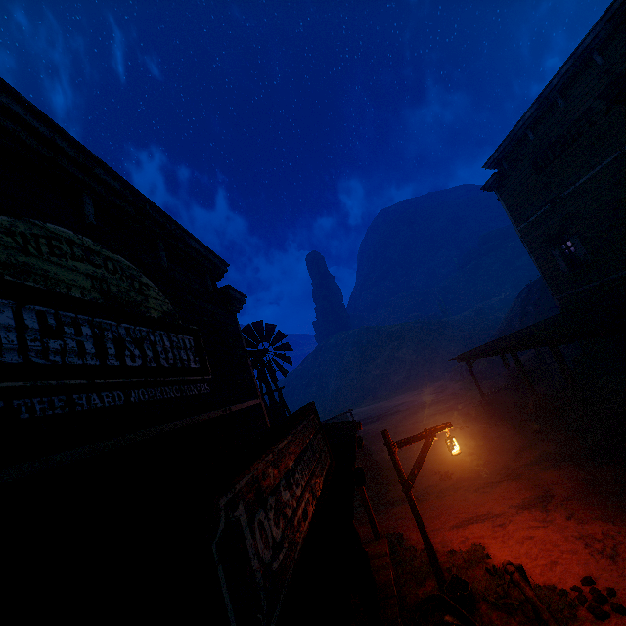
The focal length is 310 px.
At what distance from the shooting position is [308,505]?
2.63 metres

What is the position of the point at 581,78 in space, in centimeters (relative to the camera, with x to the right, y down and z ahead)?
(995, -868, 1160)

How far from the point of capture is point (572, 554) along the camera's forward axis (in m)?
6.45

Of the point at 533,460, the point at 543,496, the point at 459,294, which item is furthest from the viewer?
the point at 459,294

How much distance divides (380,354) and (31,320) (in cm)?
5235

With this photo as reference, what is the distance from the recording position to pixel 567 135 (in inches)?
500

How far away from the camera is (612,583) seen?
18.0 ft

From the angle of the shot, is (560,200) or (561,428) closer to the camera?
(561,428)

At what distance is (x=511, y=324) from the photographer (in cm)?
3472

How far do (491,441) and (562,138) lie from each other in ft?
43.5

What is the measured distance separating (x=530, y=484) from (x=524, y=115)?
14.9 metres

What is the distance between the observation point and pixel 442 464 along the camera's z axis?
1354 cm

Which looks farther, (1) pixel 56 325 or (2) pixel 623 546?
(2) pixel 623 546

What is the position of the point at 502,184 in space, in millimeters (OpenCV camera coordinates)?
(10053, -6832, 16625)

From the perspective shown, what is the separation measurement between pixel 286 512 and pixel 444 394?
3202 cm

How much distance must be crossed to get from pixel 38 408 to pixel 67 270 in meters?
1.69

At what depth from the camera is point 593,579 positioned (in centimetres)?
571

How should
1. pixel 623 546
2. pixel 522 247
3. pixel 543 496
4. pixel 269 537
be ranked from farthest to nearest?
pixel 522 247, pixel 543 496, pixel 623 546, pixel 269 537

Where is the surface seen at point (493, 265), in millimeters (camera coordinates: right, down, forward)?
(40467, -10638, 70188)

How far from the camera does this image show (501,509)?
29.0ft

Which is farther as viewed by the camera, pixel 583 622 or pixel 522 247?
pixel 522 247

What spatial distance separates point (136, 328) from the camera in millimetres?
4523

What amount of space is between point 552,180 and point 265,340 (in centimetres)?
1459
